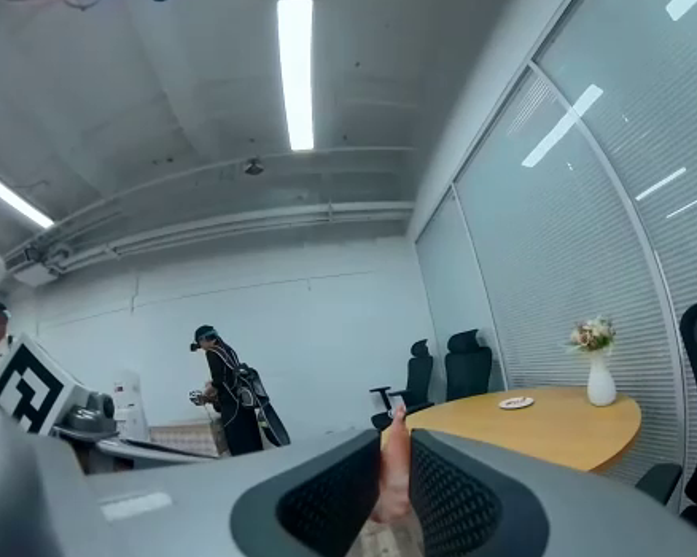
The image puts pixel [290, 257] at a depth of 3.1 m.
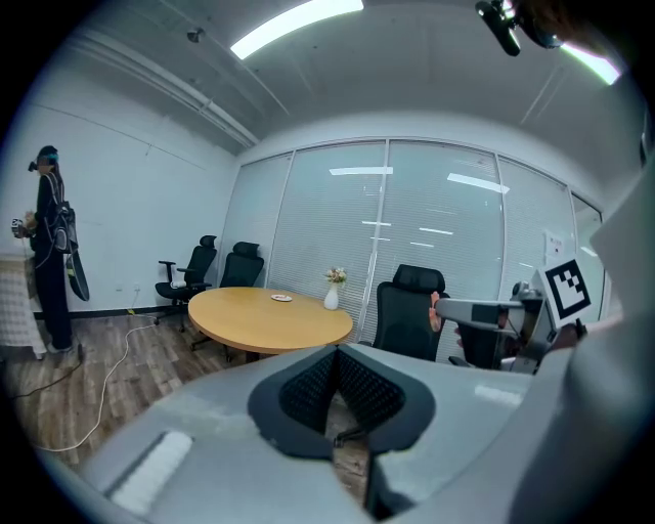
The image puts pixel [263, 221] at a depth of 1.7 m.
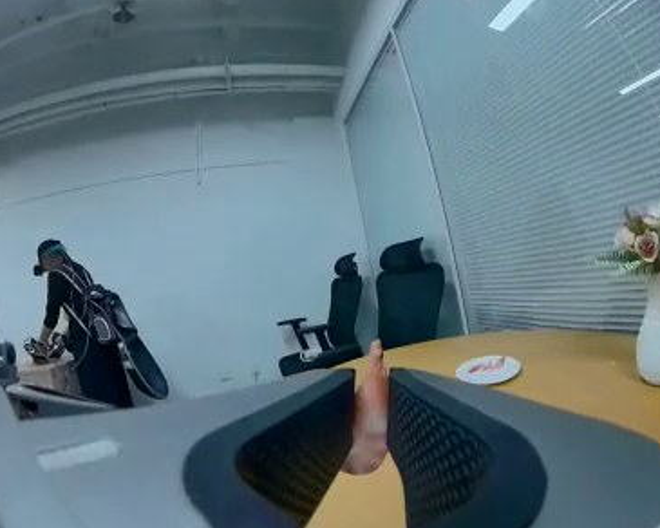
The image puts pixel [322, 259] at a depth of 2.4 m.
